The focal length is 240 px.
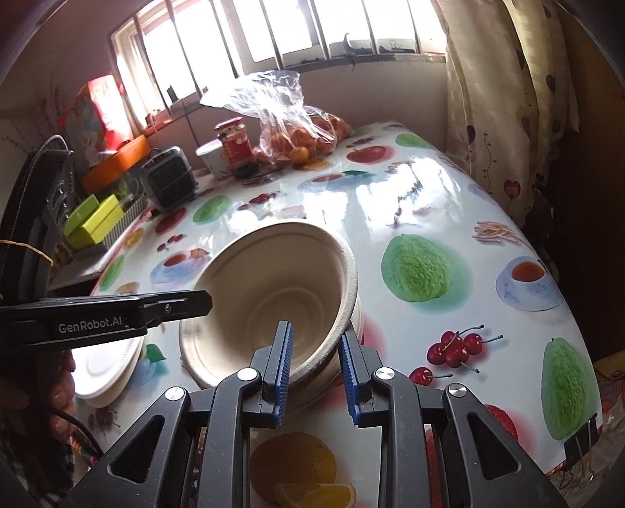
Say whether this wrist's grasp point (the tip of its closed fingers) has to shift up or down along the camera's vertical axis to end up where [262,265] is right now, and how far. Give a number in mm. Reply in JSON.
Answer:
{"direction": "up", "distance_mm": 36}

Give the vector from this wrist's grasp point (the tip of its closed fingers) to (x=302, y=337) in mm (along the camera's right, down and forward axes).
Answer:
(-7, 14, 34)

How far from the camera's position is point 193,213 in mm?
441

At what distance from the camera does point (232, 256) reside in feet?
0.605

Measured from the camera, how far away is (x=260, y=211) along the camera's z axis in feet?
1.216

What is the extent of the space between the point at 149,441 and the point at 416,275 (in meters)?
0.232

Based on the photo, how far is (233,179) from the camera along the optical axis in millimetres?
512

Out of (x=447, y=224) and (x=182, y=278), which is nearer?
(x=447, y=224)

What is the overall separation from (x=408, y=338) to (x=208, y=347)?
15.3cm

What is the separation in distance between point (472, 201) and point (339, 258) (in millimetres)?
245

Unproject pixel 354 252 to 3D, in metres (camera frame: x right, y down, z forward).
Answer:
(0.047, -0.014, 0.259)

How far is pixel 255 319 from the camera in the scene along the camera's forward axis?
0.601 ft

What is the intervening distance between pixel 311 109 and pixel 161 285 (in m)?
0.488

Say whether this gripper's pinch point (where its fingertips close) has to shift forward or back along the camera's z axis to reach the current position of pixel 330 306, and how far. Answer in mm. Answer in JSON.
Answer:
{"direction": "forward", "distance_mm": 32}

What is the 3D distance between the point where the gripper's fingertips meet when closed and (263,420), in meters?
0.068

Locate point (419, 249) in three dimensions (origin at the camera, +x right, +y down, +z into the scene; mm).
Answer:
(115, -18, 238)

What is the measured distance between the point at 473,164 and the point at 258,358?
0.560 metres

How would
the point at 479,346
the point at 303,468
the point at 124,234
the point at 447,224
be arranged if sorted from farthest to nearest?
the point at 124,234 → the point at 447,224 → the point at 479,346 → the point at 303,468

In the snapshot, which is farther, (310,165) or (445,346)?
(310,165)

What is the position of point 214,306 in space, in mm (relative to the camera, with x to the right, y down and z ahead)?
(-77, 32, 177)

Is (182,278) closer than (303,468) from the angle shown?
No

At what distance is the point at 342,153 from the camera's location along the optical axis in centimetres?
47.3

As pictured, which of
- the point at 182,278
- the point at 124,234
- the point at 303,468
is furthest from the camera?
the point at 124,234

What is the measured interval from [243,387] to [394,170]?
0.395 m

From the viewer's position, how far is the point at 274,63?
551mm

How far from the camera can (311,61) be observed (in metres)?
0.524

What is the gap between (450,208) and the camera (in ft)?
0.870
